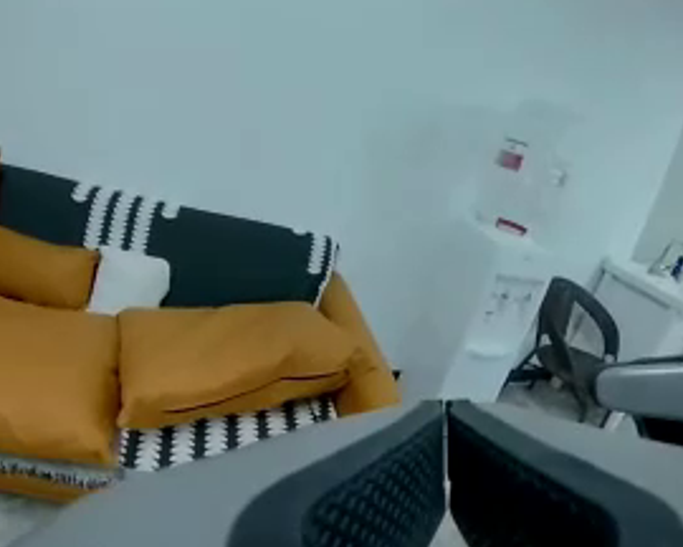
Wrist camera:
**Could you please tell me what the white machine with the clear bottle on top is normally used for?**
Dispensing drinking water.

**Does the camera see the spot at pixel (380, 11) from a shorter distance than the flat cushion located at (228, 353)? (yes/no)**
no

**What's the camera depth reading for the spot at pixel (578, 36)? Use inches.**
44.8 in

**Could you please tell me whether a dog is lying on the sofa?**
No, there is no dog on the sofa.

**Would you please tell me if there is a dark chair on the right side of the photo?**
Yes, there is a dark chair on the right side.

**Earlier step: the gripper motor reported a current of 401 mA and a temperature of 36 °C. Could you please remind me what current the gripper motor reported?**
401 mA.

